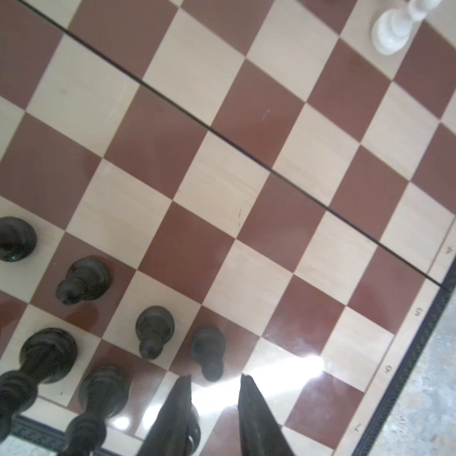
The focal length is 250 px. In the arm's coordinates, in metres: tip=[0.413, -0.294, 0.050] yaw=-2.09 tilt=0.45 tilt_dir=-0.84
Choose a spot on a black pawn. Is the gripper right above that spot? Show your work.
Black pawn: at (208, 350)
Spot straight below the gripper: (208, 374)
Gap right in the image ≈ 0.000 m
Gap up in the image ≈ 0.009 m
Image right, in the arm's axes = (cos(yaw), sin(yaw)) = (cos(-2.09), sin(-2.09)) = (-0.496, -0.868)
Image up, in the arm's axes = (-sin(yaw), cos(yaw)) = (0.868, -0.496)
Move = gap right × image right + gap up × image up = 0.000 × (-0.496, -0.868) + 0.009 × (0.868, -0.496) = (0.008, -0.004) m
Target = tip + move = (0.413, -0.294) + (0.008, -0.004) = (0.421, -0.298) m
Distance to move = √(0.008² + (-0.004)²) = 0.009 m
Lined up (within 0.02 m)? 0.009 < 0.02, so yes
